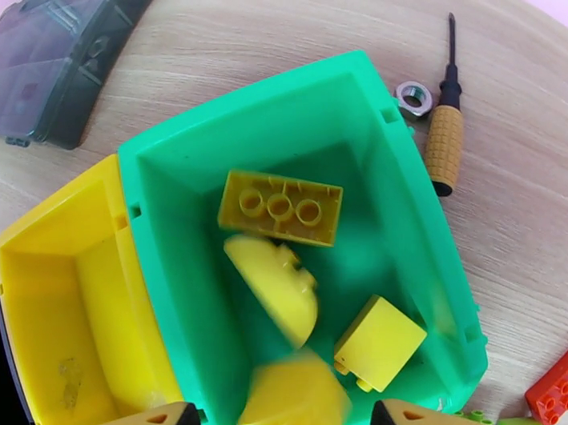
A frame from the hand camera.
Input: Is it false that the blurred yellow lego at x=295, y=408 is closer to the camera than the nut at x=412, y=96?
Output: no
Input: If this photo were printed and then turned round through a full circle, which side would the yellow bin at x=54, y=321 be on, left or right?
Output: left
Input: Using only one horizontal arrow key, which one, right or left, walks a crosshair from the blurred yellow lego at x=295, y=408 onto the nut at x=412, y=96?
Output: right
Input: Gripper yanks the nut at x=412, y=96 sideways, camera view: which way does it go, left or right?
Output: left
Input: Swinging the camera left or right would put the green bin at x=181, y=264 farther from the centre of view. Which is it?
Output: right
